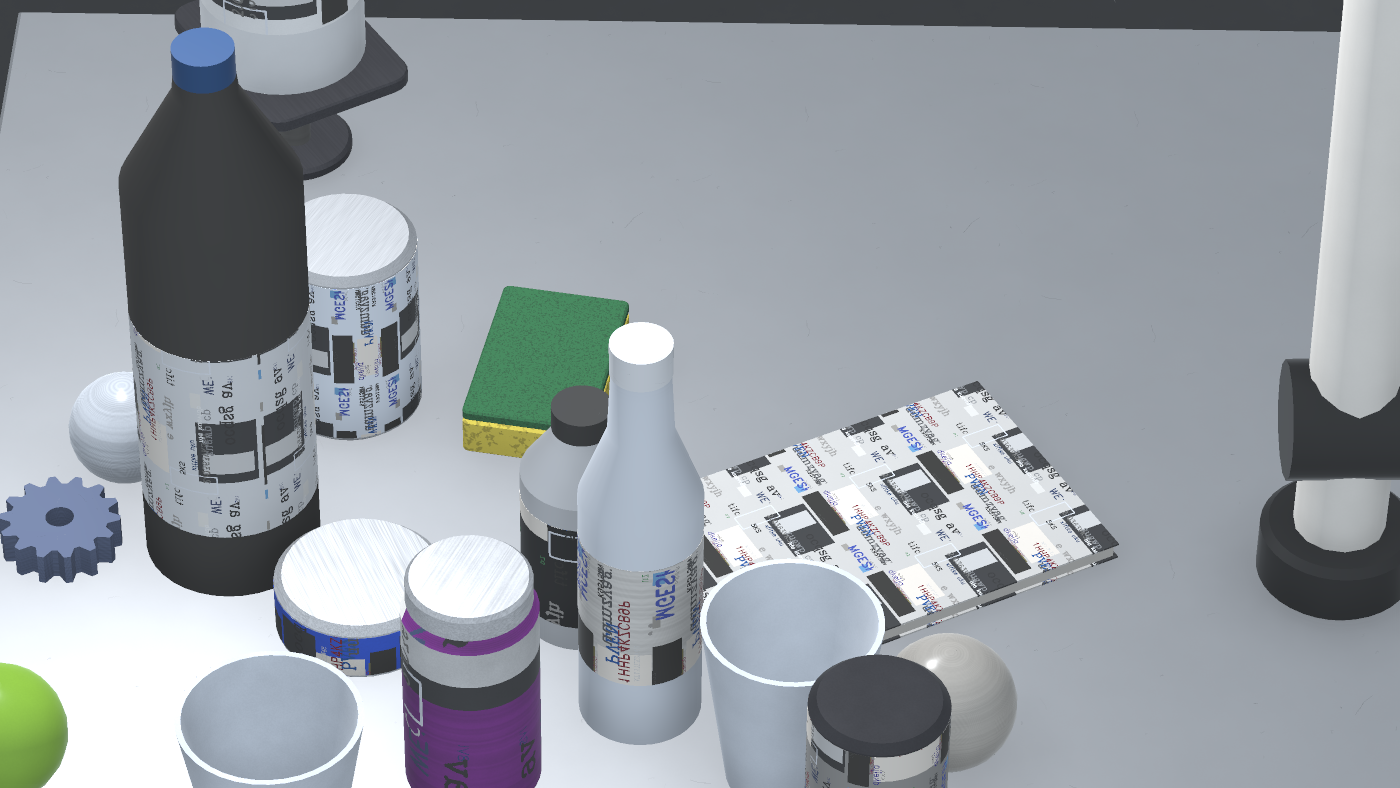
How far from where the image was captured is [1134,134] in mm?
2984

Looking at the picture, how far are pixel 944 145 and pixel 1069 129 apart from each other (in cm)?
7.1

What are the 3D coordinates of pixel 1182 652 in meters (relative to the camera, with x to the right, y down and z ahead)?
(0.238, 0.128, 2.675)

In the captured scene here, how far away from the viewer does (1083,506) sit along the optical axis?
8.993 ft

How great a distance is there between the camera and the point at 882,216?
2.929 meters

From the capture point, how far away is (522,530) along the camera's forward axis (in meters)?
2.649

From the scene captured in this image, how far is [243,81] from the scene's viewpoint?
2884mm

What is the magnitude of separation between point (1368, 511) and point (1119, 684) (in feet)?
0.491

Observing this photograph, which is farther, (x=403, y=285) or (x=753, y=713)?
(x=403, y=285)

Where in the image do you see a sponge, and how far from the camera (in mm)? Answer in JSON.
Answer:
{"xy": [536, 364], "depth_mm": 2791}

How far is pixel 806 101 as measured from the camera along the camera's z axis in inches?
118.25

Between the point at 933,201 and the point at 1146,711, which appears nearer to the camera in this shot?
the point at 1146,711

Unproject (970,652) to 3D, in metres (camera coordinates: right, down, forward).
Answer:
(0.129, 0.123, 2.580)

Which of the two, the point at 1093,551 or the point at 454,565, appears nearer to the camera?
the point at 454,565

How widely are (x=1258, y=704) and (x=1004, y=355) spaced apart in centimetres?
28.3

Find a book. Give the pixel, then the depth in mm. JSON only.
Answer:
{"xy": [909, 511], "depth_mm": 2737}

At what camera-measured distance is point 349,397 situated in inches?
108.77

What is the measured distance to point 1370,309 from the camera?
8.478ft

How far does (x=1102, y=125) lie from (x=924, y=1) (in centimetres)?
140.6
